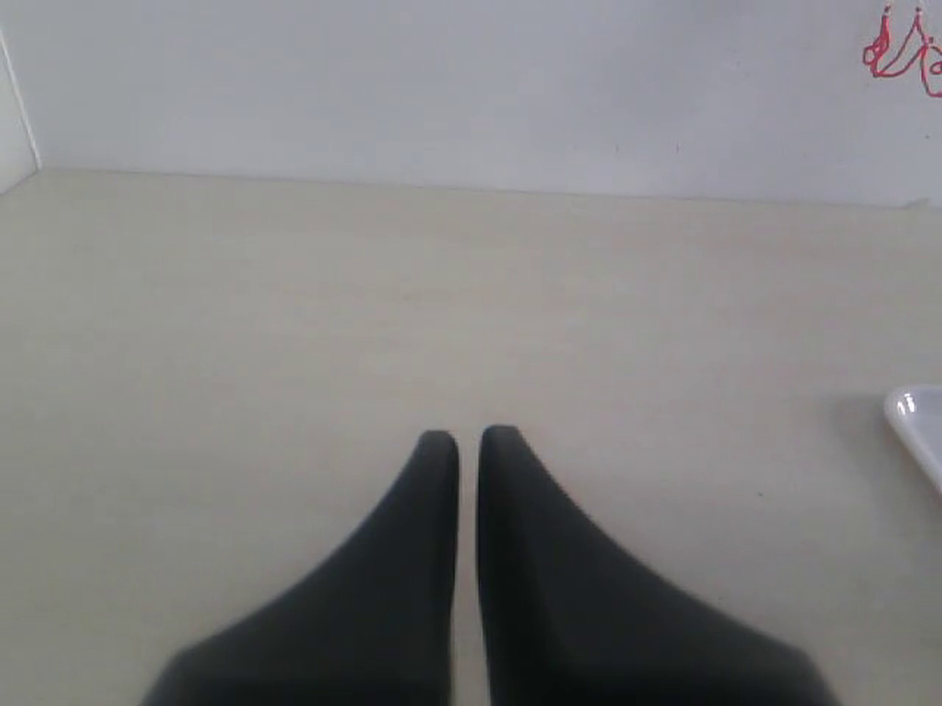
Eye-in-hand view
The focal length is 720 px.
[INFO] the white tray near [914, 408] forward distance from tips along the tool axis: 11 inches
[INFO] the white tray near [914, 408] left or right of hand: right
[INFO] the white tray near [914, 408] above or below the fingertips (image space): above
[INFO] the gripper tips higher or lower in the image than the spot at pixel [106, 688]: higher
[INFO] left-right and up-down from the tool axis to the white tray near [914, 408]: 10 inches to the right; 5 inches down
